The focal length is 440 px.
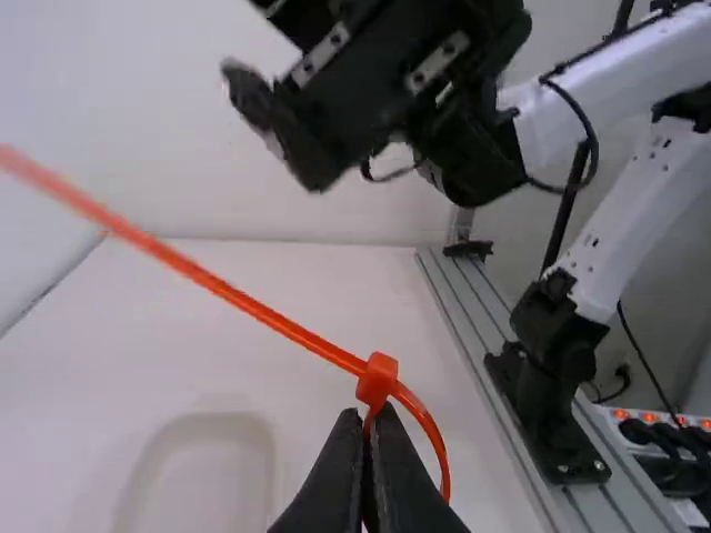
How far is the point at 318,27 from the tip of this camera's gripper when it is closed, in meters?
0.22

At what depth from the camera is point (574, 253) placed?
1.438 feet

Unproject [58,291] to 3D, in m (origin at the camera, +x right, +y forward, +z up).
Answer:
(-0.513, 0.717, -0.034)

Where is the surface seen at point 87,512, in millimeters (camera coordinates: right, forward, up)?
(-258, 399, -225)

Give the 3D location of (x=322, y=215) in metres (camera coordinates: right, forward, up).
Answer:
(-0.094, 0.964, 0.122)

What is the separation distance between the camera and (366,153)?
0.730ft

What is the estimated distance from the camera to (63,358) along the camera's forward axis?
57.6 centimetres

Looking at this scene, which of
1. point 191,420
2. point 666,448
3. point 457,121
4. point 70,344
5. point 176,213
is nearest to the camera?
point 457,121

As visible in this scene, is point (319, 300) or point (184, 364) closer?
point (184, 364)

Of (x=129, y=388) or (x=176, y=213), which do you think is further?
(x=176, y=213)

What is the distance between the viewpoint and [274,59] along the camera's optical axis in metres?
0.81

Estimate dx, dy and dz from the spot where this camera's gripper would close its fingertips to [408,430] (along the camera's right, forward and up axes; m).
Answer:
(0.051, 0.420, -0.155)

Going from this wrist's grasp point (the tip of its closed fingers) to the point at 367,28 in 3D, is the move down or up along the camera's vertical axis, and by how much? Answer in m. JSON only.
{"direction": "up", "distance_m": 0.155}

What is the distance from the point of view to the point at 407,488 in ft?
0.20

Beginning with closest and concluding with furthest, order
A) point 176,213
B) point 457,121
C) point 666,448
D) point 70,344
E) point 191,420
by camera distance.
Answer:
point 457,121, point 191,420, point 666,448, point 70,344, point 176,213

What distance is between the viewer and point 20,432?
18.44 inches

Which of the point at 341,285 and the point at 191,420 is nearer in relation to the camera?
the point at 191,420

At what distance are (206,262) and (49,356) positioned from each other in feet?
1.07

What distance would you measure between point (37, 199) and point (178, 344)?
0.36m

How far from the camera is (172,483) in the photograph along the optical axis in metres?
0.43

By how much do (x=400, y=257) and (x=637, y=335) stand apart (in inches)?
27.13

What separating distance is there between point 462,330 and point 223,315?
37.9 cm

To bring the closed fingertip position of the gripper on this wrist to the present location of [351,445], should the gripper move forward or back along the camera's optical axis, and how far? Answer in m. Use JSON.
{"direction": "back", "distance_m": 0.022}

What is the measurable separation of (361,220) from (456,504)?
0.65 metres

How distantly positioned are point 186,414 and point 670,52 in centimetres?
54.6

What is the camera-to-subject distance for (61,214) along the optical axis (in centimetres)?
77.7

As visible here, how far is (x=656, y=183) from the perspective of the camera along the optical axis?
38.1cm
